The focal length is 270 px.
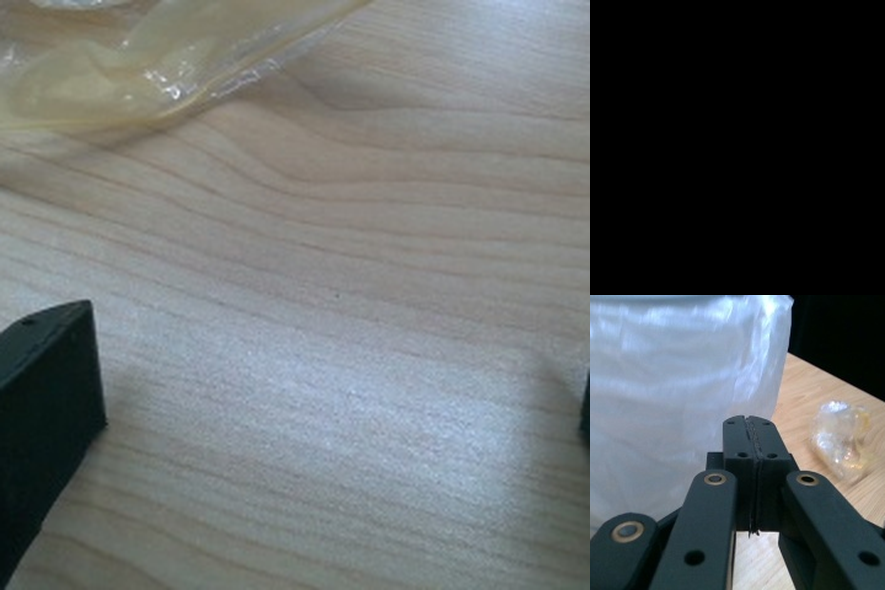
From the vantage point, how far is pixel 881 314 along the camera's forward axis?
1.16 metres

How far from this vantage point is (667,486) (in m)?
0.17

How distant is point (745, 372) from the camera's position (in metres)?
0.16

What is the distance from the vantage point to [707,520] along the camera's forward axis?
2.37 inches

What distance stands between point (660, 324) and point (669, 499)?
112 millimetres

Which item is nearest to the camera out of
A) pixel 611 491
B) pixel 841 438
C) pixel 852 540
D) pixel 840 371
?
pixel 852 540

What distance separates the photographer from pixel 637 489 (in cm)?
16.4

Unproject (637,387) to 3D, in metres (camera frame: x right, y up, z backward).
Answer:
(-0.047, 0.026, -0.124)

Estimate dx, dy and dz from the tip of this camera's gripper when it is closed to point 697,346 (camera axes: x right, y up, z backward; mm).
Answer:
(-20, 41, -18)

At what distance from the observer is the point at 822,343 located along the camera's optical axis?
145.2 cm

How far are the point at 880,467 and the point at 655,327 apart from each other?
0.42 m

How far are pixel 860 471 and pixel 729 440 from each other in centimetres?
36.3

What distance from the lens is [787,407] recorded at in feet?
1.73

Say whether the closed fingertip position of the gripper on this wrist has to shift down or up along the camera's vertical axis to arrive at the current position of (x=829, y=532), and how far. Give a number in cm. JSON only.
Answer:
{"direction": "down", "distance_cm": 2.4}

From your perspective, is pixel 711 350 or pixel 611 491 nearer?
pixel 711 350

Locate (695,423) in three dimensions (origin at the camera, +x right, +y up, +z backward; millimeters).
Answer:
(-24, 11, -153)

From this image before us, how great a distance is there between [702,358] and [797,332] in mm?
1602

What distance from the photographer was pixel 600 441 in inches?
5.49

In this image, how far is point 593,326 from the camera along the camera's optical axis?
10.3 centimetres

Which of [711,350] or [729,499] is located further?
[711,350]

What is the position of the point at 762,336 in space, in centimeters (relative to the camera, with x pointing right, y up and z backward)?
(1.6, 6.9, -17.3)

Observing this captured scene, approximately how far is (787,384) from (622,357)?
528mm

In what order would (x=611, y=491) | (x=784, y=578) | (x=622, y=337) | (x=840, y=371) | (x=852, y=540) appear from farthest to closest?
1. (x=840, y=371)
2. (x=784, y=578)
3. (x=611, y=491)
4. (x=622, y=337)
5. (x=852, y=540)

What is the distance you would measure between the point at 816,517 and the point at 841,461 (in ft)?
1.22

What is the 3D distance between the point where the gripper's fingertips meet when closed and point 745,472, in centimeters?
2.6

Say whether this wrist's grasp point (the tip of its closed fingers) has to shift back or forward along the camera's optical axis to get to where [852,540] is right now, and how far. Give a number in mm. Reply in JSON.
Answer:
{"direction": "back", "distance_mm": 52}
